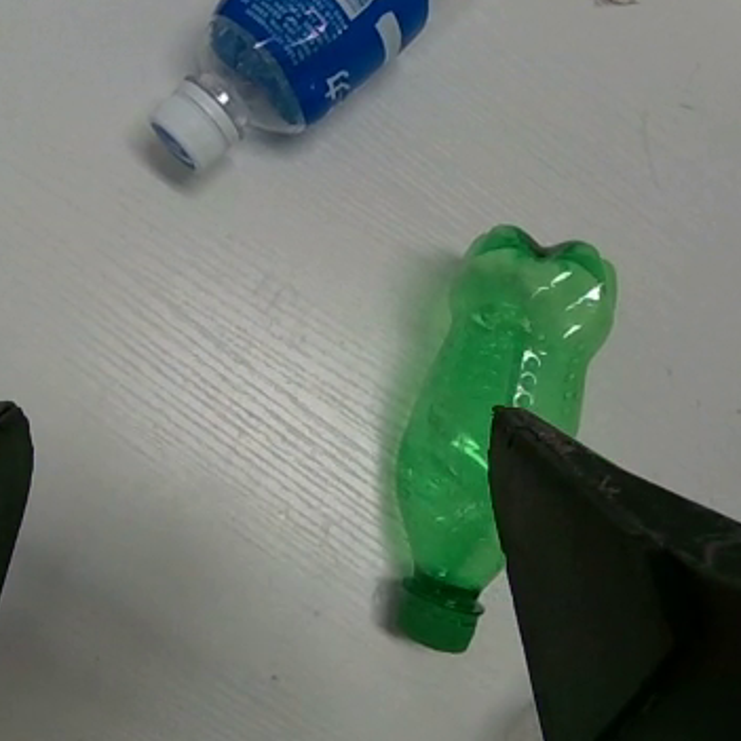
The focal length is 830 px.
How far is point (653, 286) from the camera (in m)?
0.374
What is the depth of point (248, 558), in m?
0.324
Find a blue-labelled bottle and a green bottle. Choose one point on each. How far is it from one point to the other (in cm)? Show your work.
Blue-labelled bottle: pixel (336, 1), depth ~ 30.5 cm
Green bottle: pixel (535, 307), depth ~ 29.6 cm
Gap in the image plane ~ 13.3 cm
Depth gap = 30.5 - 29.6 = 0.9 cm
Total distance = sqrt(gap in the image plane**2 + depth gap**2) = sqrt(13.3**2 + 0.9**2) = 13.3 cm
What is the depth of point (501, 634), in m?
0.334
